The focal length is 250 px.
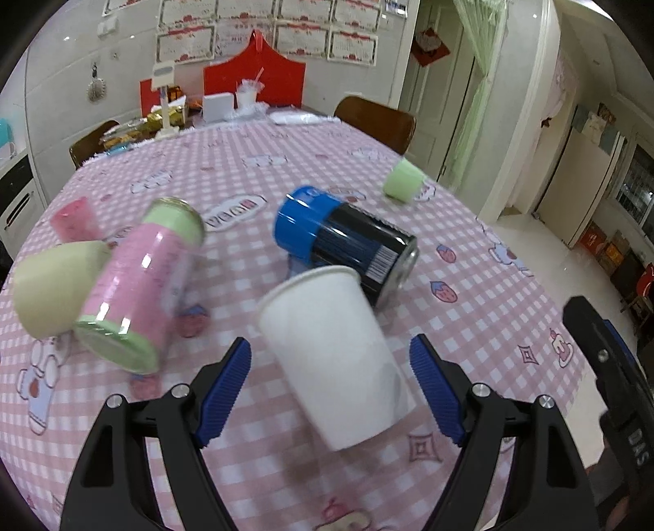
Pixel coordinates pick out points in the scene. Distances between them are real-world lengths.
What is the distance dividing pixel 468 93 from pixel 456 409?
2.324 meters

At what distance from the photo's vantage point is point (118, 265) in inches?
4.83

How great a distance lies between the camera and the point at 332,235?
0.186 metres

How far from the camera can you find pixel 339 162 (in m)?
0.438

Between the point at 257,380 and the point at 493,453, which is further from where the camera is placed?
the point at 257,380

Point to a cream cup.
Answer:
(53, 286)

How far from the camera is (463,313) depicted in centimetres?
22.1

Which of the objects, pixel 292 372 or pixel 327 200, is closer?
pixel 292 372

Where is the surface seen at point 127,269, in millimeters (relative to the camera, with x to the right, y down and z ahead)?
(-129, -2, 124)

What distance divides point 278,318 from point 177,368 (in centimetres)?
10.0

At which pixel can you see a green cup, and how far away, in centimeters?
(404, 179), 31.9 centimeters

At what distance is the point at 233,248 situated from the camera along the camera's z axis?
245 millimetres

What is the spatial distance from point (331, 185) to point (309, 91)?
41.27 inches

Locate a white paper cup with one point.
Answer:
[333,355]

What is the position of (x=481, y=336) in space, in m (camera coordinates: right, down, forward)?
(0.146, 0.061, 0.203)

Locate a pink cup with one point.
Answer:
(75,218)

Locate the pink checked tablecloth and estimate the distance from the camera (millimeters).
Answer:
(469, 319), 218 millimeters

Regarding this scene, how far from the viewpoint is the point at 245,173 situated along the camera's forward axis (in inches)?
14.46

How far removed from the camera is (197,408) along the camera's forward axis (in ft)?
0.216

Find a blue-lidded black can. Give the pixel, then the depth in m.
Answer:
(348,241), 0.182 m

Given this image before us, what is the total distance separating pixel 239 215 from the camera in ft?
0.937

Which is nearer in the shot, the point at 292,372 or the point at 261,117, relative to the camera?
the point at 292,372

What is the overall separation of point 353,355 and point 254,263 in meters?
0.151
